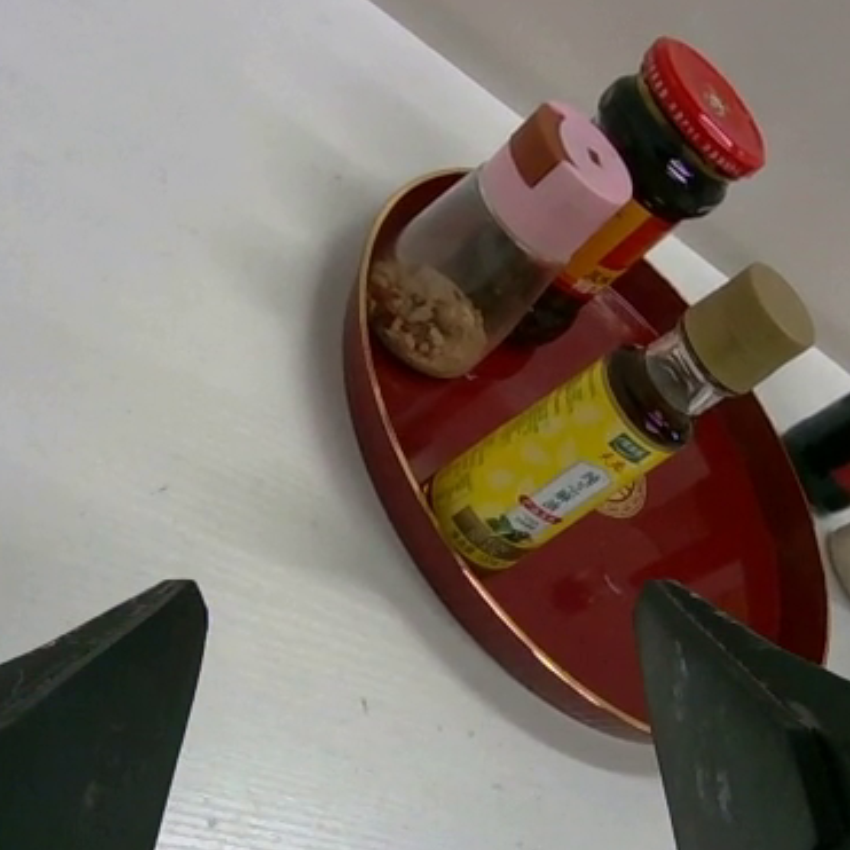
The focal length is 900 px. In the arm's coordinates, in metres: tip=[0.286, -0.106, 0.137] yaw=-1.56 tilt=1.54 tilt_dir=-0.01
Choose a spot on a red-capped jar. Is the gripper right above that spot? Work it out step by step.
Red-capped jar: at (686, 138)
Spot straight below the gripper: (119, 799)
Offset right in the picture ≈ 0.111 m
Offset up in the picture ≈ 0.236 m
Picture right, in the arm's axes = (cos(yaw), sin(yaw)) = (cos(-1.56), sin(-1.56)) = (0.011, -1.000)
Picture up, in the arm's axes = (-sin(yaw), cos(yaw)) = (1.000, 0.011)
Move = offset right × picture right + offset up × picture up = 0.111 × (0.011, -1.000) + 0.236 × (1.000, 0.011) = (0.237, -0.108) m
Target = tip + move = (0.286, -0.106) + (0.237, -0.108) = (0.523, -0.214) m
Length of the move = √(0.237² + (-0.108)²) = 0.260 m
Lined up (within 0.02 m)? 0.260 ≥ 0.02, so no
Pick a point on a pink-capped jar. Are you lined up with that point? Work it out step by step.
Pink-capped jar: at (477, 257)
Spot straight below the gripper: (119, 799)
Offset right in the picture ≈ 0.065 m
Offset up in the picture ≈ 0.200 m
Picture right, in the arm's axes = (cos(yaw), sin(yaw)) = (cos(-1.56), sin(-1.56)) = (0.011, -1.000)
Picture up, in the arm's axes = (-sin(yaw), cos(yaw)) = (1.000, 0.011)
Move = offset right × picture right + offset up × picture up = 0.065 × (0.011, -1.000) + 0.200 × (1.000, 0.011) = (0.201, -0.063) m
Target = tip + move = (0.286, -0.106) + (0.201, -0.063) = (0.487, -0.169) m
Length of the move = √(0.201² + (-0.063)²) = 0.211 m
Lined up (within 0.02 m)? 0.211 ≥ 0.02, so no
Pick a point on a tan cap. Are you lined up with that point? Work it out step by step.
Tan cap: at (748, 328)
Spot straight below the gripper: (119, 799)
Offset right in the picture ≈ 0.089 m
Offset up in the picture ≈ 0.104 m
Picture right, in the arm's axes = (cos(yaw), sin(yaw)) = (cos(-1.56), sin(-1.56)) = (0.011, -1.000)
Picture up, in the arm's axes = (-sin(yaw), cos(yaw)) = (1.000, 0.011)
Move = offset right × picture right + offset up × picture up = 0.089 × (0.011, -1.000) + 0.104 × (1.000, 0.011) = (0.105, -0.088) m
Target = tip + move = (0.286, -0.106) + (0.105, -0.088) = (0.391, -0.194) m
Length of the move = √(0.105² + (-0.088)²) = 0.137 m
Lined up (within 0.02 m)? 0.137 ≥ 0.02, so no
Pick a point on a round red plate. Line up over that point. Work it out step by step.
Round red plate: at (718, 521)
Spot straight below the gripper: (119, 799)
Offset right in the picture ≈ 0.280 m
Offset up in the picture ≈ 0.205 m
Picture right, in the arm's axes = (cos(yaw), sin(yaw)) = (cos(-1.56), sin(-1.56)) = (0.011, -1.000)
Picture up, in the arm's axes = (-sin(yaw), cos(yaw)) = (1.000, 0.011)
Move = offset right × picture right + offset up × picture up = 0.280 × (0.011, -1.000) + 0.205 × (1.000, 0.011) = (0.208, -0.278) m
Target = tip + move = (0.286, -0.106) + (0.208, -0.278) = (0.494, -0.384) m
Length of the move = √(0.208² + (-0.278)²) = 0.347 m
Lined up already (within 0.02 m)? 0.347 ≥ 0.02, so no
